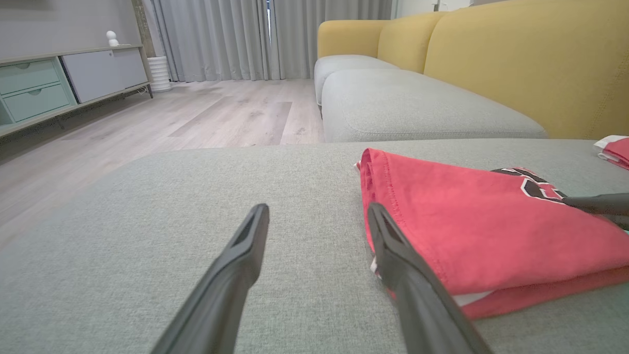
The depth of the point at (200, 8) exceeds that of the point at (542, 341) by 3.023 m.
Of the point at (449, 150) and the point at (357, 267), the one nearer the lens is the point at (357, 267).
Of the point at (344, 233) and the point at (466, 42), the camera is farther from the point at (466, 42).
The point at (542, 341) lies at a distance from the point at (66, 57) of about 2.486 m.
The point at (66, 57) sits 1.628 m from the camera.
